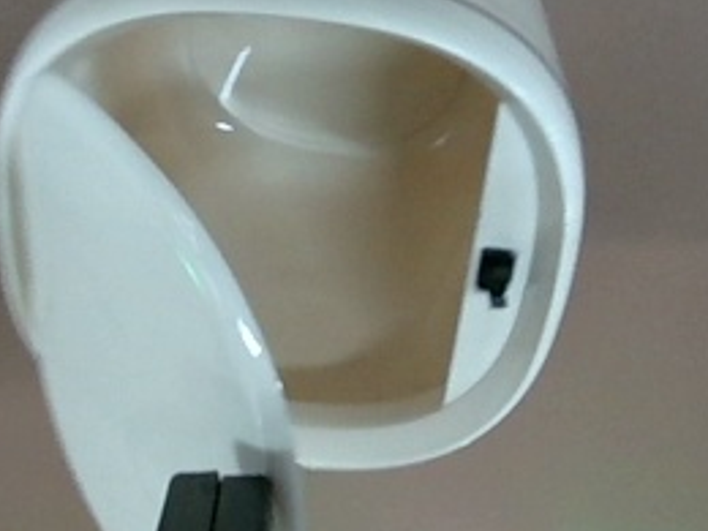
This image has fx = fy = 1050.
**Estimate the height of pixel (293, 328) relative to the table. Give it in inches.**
Pixel (293, 328) is 3.6 in above the table.

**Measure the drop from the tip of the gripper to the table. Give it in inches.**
The fingertips are 8.6 in off the table.

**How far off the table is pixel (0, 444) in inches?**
Measured up from the table, pixel (0, 444) is at 0.0 in.

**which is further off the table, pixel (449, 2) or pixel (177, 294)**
The one that's higher is pixel (177, 294).

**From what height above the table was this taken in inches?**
The camera is 12.6 in above the table.

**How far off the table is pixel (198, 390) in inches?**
Measured up from the table, pixel (198, 390) is at 7.5 in.

